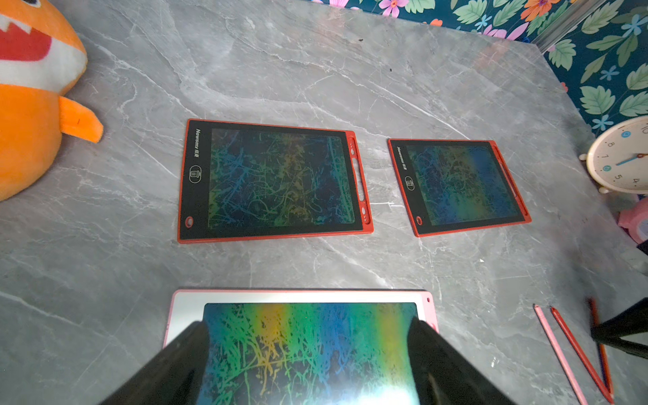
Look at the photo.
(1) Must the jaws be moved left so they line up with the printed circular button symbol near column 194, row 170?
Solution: Yes.
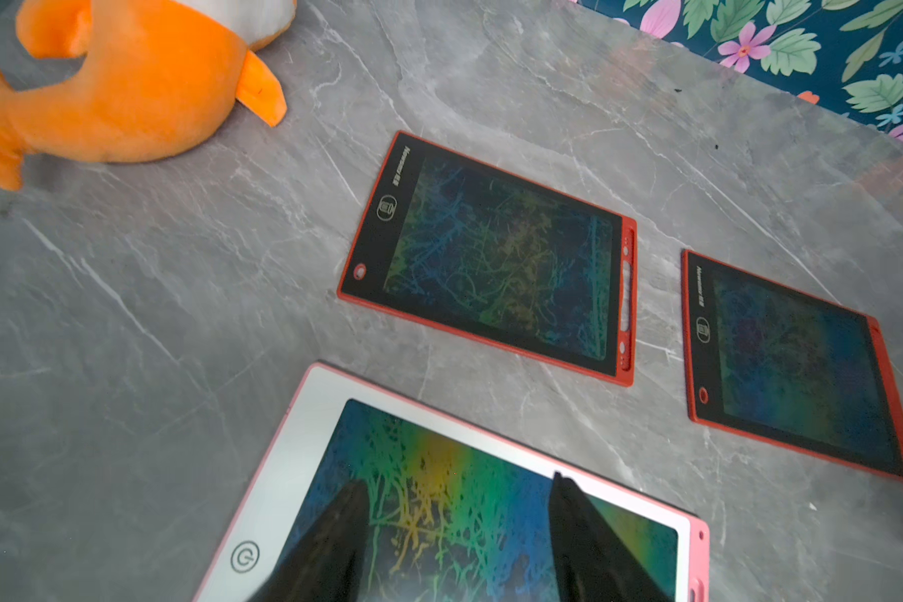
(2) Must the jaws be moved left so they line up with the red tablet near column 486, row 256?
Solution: No.
